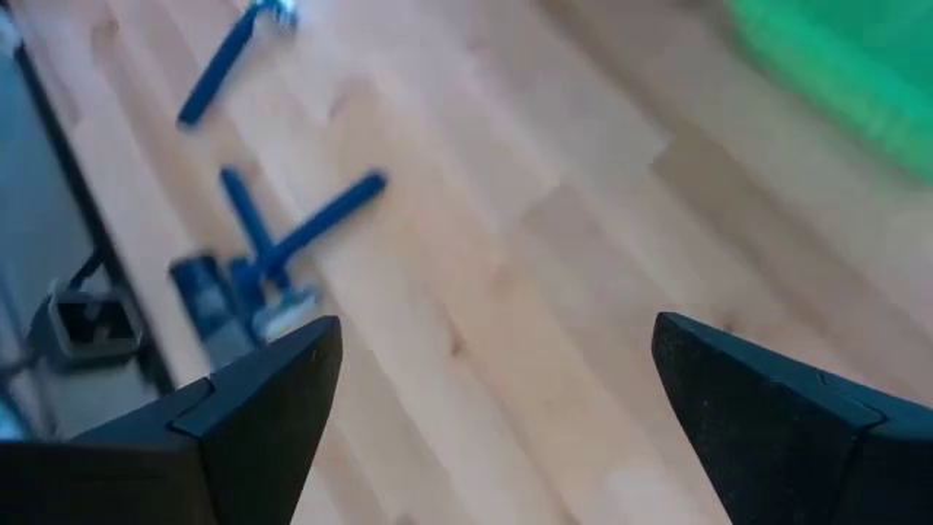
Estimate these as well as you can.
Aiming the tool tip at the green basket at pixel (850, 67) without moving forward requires 10 centimeters right and 6 centimeters up.
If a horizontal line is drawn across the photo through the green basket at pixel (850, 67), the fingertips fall below it.
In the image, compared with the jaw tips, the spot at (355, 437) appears lower.
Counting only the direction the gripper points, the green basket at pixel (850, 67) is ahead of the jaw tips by 5 centimeters.
